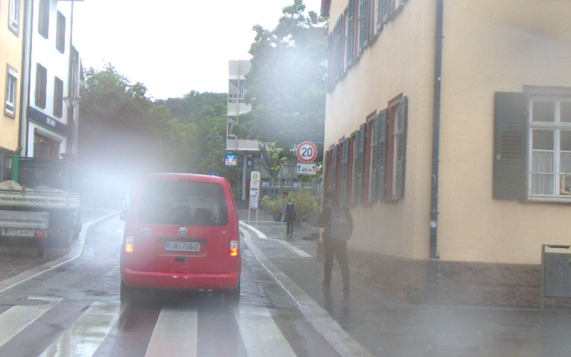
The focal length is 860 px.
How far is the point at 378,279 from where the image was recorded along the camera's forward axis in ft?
51.0

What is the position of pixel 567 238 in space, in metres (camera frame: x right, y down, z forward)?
(4.22, 0.85, 13.31)

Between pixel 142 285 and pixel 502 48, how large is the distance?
643cm

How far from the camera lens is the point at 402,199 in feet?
46.6

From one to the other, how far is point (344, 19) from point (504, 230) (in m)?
10.0

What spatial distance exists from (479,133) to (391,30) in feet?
10.3

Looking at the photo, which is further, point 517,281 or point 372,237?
point 372,237

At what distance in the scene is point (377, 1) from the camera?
58.2 ft

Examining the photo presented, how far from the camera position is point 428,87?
43.4ft

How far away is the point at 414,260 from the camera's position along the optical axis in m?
13.1

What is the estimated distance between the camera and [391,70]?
51.1 feet

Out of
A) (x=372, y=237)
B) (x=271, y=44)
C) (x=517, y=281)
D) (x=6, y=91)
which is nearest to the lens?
(x=517, y=281)

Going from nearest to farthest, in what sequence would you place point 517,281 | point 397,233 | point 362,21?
point 517,281 → point 397,233 → point 362,21

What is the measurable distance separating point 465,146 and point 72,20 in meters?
35.5

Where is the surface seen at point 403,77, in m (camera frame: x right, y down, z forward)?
(1.95, -1.59, 14.67)

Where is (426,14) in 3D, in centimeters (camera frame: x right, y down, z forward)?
(212, -237, 1332)

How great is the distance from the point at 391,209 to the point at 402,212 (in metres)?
0.93

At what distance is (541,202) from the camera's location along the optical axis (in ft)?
42.9

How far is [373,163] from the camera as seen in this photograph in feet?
57.6

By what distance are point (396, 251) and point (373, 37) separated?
5081 mm

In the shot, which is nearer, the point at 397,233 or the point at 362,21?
the point at 397,233

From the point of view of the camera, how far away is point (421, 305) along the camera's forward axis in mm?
12824
